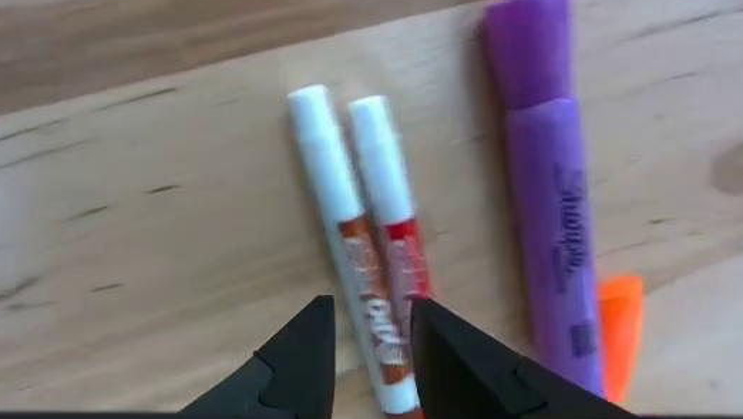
Prompt: With image rows numbered from the top starting at zero, is the row number of the purple highlighter seen at x=548, y=194 smaller than that of the orange marker seen at x=618, y=322?
(A) yes
(B) no
Response: A

Prompt: In a top-to-bottom list of what's in the photo, would the orange marker seen at x=618, y=322 be placed after the purple highlighter seen at x=548, y=194?
(A) yes
(B) no
Response: A

